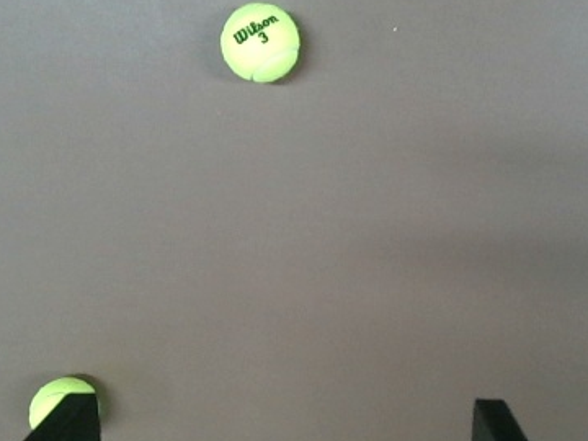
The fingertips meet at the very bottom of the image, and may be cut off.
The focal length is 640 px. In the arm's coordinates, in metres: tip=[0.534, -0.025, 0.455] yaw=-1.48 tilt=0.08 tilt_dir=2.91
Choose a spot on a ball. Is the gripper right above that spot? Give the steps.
Ball: pixel (260, 41)
Where the gripper would land: (329, 178)
Offset right in the picture ~ -0.053 m
Offset up in the picture ~ 0.129 m
Picture right, in the arm's axes = (cos(yaw), sin(yaw)) = (cos(-1.48), sin(-1.48)) = (0.091, -0.996)
Picture up, in the arm's axes = (-sin(yaw), cos(yaw)) = (0.996, 0.091)
Move = offset right * picture right + offset up * picture up = -0.053 * (0.091, -0.996) + 0.129 * (0.996, 0.091) = (0.124, 0.065) m
Goal = tip + move = (0.534, -0.025) + (0.124, 0.065) = (0.658, 0.040) m
Distance to move = sqrt(0.124**2 + 0.065**2) = 0.140 m
Lined up (within 0.02 m)? 0.140 >= 0.02, so no
